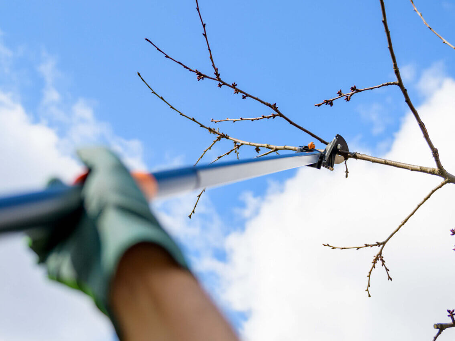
- Quick check: how far is the point at (132, 276) from the green glove seen at (100, 230)?
- About 58 millimetres.
- At what distance from the camera does the green glove seen at (100, 230) appear?
- About 502 millimetres.
- What is the distance between the camera and the point at (132, 276)?
- About 464 millimetres.
